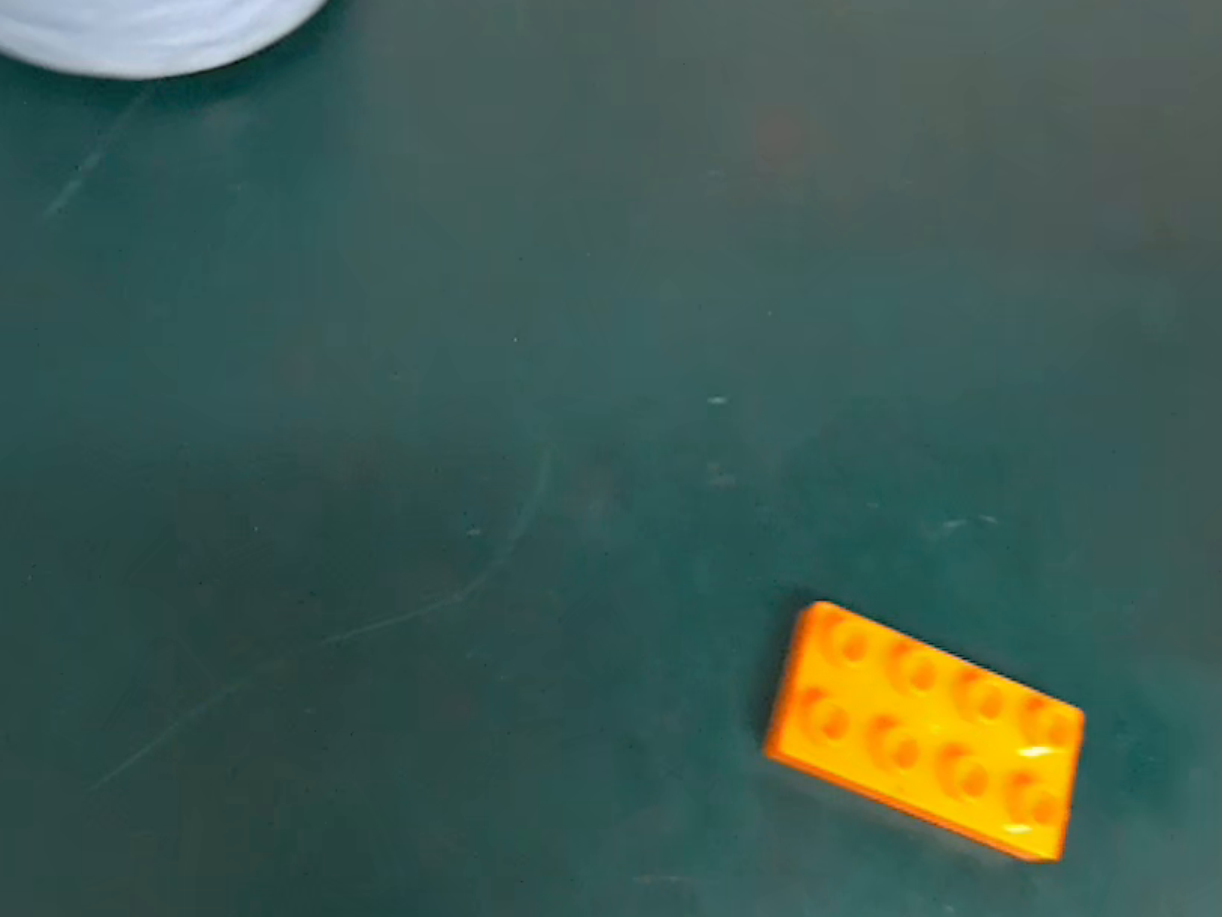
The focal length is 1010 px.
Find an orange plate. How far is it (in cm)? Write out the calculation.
Location: (894, 720)
Edge pixels: (785, 674), (1071, 788)
Size in the image = sqrt((1071 - 785)**2 + (788 - 674)**2) = 308 px
True size ~ 6.6 cm
Distance = focal length * true size / size in the image = 1010 * 6.6 / 308 = 21.6 cm
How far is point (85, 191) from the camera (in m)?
0.205
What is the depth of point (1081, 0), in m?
0.282
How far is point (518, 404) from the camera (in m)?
0.216
